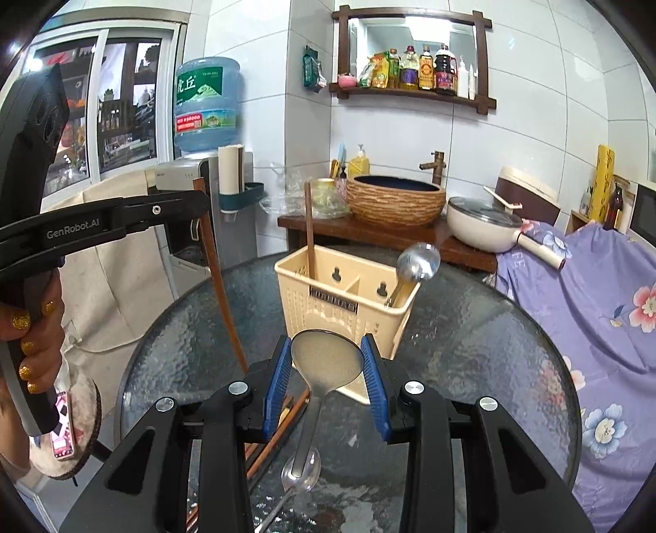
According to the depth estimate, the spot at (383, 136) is 103 centimeters from the camera.
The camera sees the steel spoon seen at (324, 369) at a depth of 12 centimeters.
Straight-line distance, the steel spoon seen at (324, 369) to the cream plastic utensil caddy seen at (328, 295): 12 centimeters.
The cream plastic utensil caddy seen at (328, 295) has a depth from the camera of 23 centimeters.
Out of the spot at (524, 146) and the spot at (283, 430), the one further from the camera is the spot at (524, 146).
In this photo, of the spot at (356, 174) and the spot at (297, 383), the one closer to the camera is the spot at (297, 383).
